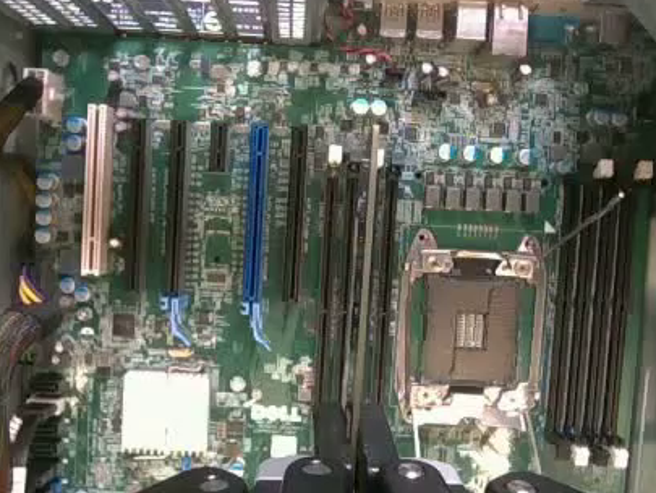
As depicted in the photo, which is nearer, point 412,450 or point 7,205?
point 7,205

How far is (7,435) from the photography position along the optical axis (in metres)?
0.256

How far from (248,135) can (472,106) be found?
0.117m

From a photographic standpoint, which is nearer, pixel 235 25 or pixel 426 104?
pixel 235 25

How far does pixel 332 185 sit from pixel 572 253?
5.15 inches

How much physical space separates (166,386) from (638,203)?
26.6cm

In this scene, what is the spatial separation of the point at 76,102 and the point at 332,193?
0.139 meters

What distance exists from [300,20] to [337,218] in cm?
9.9

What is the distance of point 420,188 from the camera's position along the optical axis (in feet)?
1.097

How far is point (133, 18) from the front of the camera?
0.298 meters

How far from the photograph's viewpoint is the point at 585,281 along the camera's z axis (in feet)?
1.116

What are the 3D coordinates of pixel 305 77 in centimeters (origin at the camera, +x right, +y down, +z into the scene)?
(-1.2, -8.7, 32.8)

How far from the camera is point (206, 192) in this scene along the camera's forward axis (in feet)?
1.074

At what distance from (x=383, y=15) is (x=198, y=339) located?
7.41 inches

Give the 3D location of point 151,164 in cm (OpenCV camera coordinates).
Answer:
(-9.1, -4.2, 32.3)

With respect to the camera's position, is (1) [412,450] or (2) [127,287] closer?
(2) [127,287]

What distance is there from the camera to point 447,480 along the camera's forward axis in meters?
0.114

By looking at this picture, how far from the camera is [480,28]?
30.4cm

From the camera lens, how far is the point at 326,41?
1.075ft

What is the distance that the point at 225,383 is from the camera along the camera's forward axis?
0.333m

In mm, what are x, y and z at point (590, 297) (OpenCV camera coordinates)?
(138, 27, 342)
